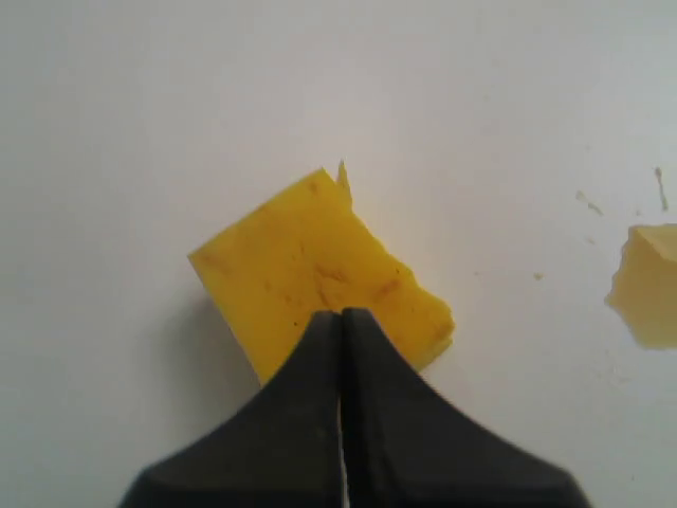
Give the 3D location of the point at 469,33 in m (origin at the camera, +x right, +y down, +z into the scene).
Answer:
(0.101, -0.150, 0.399)

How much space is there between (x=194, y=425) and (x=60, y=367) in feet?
0.353

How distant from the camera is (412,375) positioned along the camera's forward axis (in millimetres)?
85

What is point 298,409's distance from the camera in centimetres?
7.6

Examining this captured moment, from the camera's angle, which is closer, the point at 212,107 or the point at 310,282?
the point at 310,282

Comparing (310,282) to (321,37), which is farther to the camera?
(321,37)

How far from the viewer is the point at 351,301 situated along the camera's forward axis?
0.895 feet

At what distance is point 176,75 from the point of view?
17.09 inches

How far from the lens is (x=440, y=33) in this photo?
404 mm

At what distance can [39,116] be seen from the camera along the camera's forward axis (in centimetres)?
44.3

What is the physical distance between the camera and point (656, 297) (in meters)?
0.307

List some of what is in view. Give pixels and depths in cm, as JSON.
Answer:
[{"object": "spill", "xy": [648, 286], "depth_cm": 31.0}, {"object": "sponge", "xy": [307, 265], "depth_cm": 28.4}]

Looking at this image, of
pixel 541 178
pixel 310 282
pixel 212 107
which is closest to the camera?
pixel 310 282

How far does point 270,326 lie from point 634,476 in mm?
209

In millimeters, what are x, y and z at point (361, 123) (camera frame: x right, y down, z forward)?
(18, -80, 386)

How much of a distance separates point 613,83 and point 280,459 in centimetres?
38.2

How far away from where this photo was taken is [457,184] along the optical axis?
1.162ft

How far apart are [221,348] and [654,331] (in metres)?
0.261
